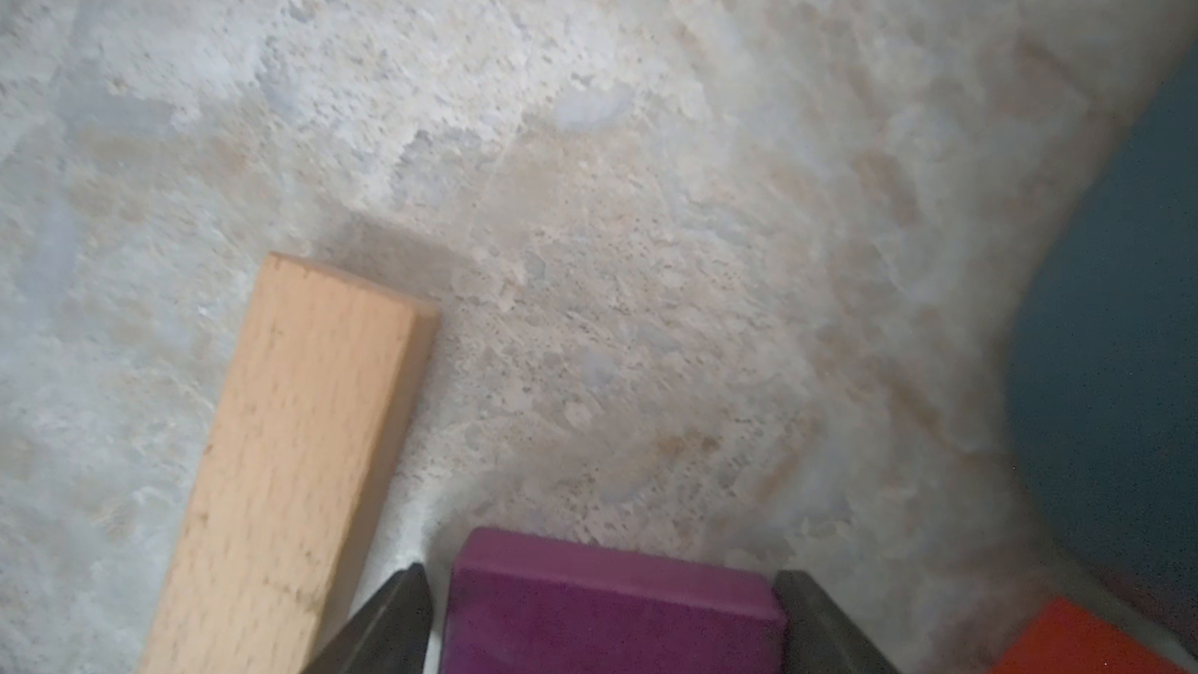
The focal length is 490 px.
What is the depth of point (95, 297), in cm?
10.0
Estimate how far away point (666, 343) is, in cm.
9.8
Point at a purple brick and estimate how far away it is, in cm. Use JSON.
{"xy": [586, 634], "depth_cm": 8.2}
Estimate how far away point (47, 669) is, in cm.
10.2
